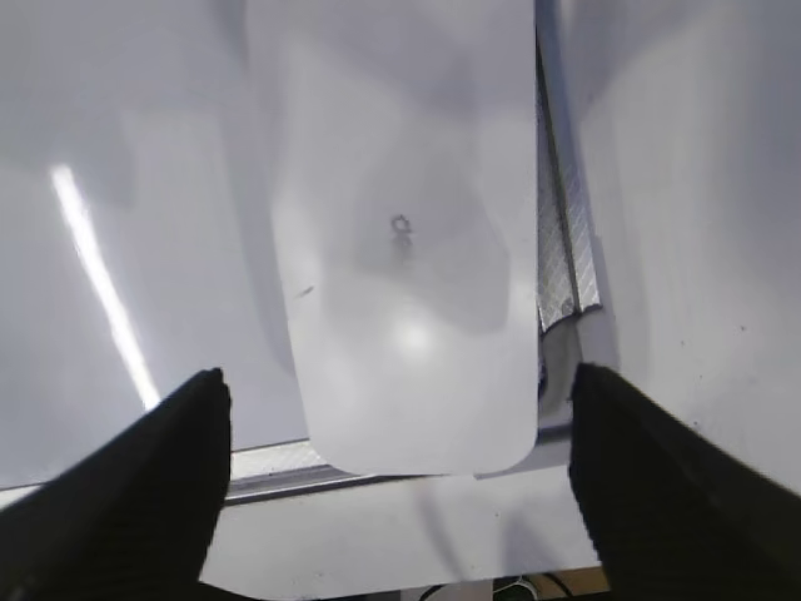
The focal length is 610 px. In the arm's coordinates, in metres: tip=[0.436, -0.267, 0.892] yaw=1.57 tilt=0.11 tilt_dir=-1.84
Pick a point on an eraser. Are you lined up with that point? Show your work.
Eraser: pixel (401, 226)
Where the gripper would land: (407, 335)
Offset right in the image: about -0.001 m
Offset up in the image: about 0.028 m
Image right, in the arm's axes = (cos(yaw), sin(yaw)) = (cos(1.57), sin(1.57)) = (0.001, 1.000)
Image up, in the arm's axes = (-sin(yaw), cos(yaw)) = (-1.000, 0.001)
Move = offset right * image right + offset up * image up = -0.001 * (0.001, 1.000) + 0.028 * (-1.000, 0.001) = (-0.028, -0.001) m
Target = tip + move = (0.436, -0.267) + (-0.028, -0.001) = (0.408, -0.268) m
Distance to move = sqrt((-0.028)^2 + (-0.001)^2) = 0.028 m
Lined up (within 0.02 m)? 0.028 >= 0.02, so no
